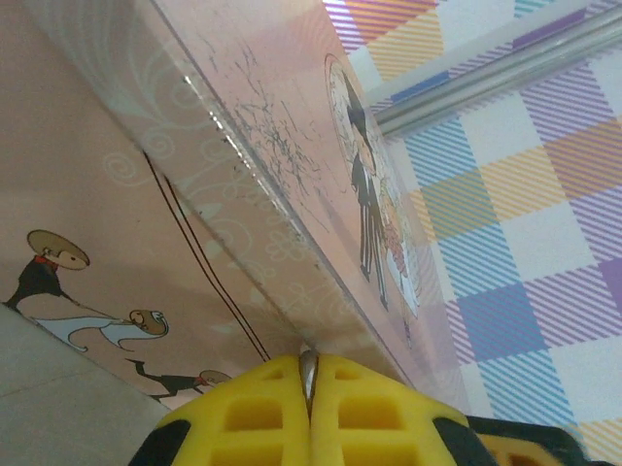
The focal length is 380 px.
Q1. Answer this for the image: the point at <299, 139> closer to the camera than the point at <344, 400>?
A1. No

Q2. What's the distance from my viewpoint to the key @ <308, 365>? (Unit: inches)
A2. ~3.3 inches

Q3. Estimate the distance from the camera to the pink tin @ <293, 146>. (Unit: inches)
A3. ~3.5 inches

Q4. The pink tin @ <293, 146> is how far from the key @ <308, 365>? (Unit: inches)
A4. ~1.9 inches

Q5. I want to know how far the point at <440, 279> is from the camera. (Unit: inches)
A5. ~21.8 inches

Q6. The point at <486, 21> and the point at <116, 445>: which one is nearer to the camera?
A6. The point at <116, 445>

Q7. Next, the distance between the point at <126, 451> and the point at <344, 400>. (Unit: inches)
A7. ~3.5 inches

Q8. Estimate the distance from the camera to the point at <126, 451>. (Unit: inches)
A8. ~4.6 inches

